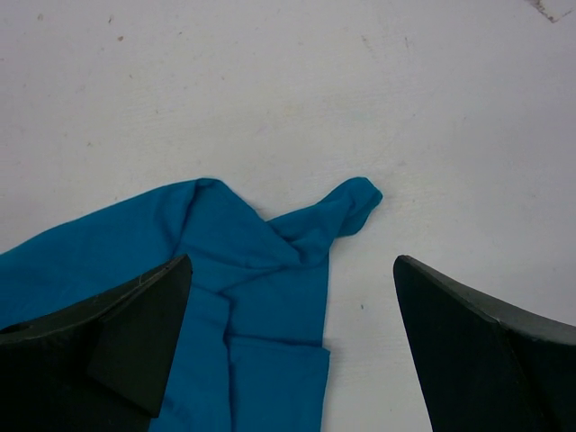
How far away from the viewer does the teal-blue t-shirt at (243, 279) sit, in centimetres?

35.9 cm from the camera.

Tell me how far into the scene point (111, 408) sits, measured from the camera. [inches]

Point (111, 408) sits about 3.4 in away.

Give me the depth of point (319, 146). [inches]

I'd say 14.2 in.

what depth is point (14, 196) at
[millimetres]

401 mm, roughly.

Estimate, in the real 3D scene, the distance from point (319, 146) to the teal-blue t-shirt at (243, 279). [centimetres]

Close to 15.5 cm.

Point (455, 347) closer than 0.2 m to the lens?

yep

